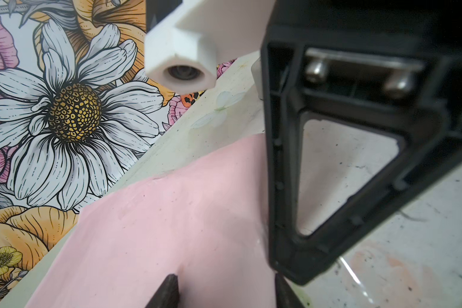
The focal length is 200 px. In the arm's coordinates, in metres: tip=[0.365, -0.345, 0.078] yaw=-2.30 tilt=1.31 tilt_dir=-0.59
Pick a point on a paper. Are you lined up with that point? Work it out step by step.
Paper: pixel (162, 231)
Going straight down, the gripper lands at: (223, 288)
Error right in the image ≈ -0.037 m
Error up in the image ≈ 0.034 m
Image right, in the arm's axes = (cos(yaw), sin(yaw)) = (cos(-2.30), sin(-2.30)) = (-0.666, -0.746)
Image up, in the arm's axes = (-sin(yaw), cos(yaw)) = (0.746, -0.666)
Move = error right × image right + error up × image up = -0.037 × (-0.666, -0.746) + 0.034 × (0.746, -0.666) = (0.050, 0.005) m
New position = tip + move = (0.365, -0.345) + (0.050, 0.005) = (0.415, -0.340) m
Length of the move = √(0.050² + 0.005²) = 0.050 m
Lined up (within 0.02 m)? 0.050 ≥ 0.02, so no
